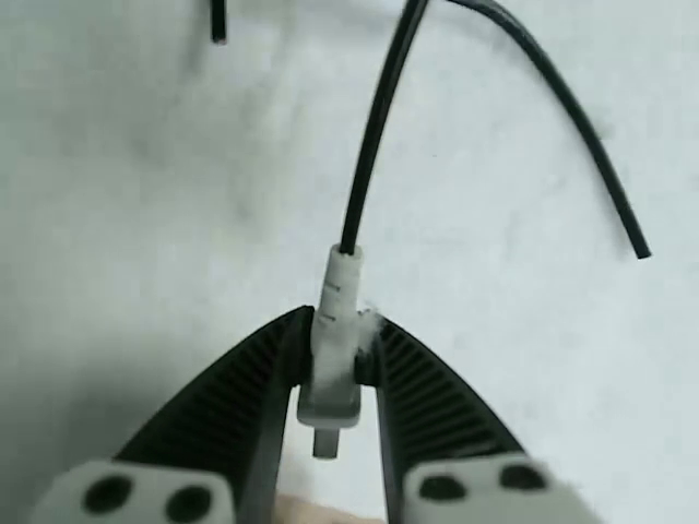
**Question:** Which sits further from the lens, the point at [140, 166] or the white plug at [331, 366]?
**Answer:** The point at [140, 166].

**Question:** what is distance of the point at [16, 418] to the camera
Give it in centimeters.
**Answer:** Approximately 19.3 cm.

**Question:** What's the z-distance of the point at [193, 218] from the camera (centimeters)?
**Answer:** Approximately 18.1 cm.

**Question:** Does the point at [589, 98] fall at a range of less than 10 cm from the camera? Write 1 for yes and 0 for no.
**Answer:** 0

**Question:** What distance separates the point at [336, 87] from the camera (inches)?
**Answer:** Approximately 6.9 in.

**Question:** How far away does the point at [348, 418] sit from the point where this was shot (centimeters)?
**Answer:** Approximately 12.6 cm.

